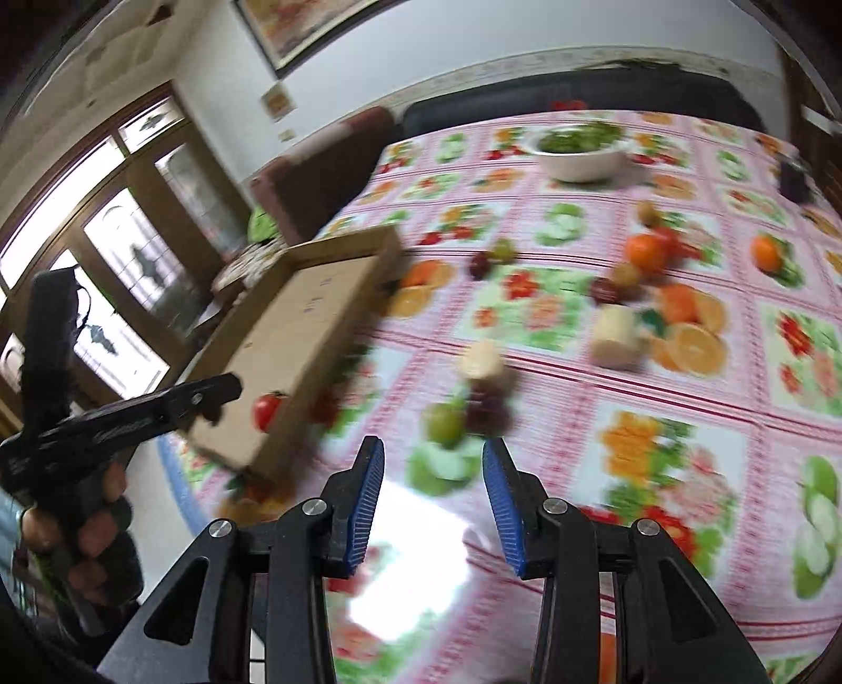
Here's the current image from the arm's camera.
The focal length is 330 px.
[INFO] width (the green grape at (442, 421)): 2.4 centimetres
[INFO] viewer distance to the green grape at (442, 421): 18.8 centimetres
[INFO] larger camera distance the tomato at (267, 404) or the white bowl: The white bowl
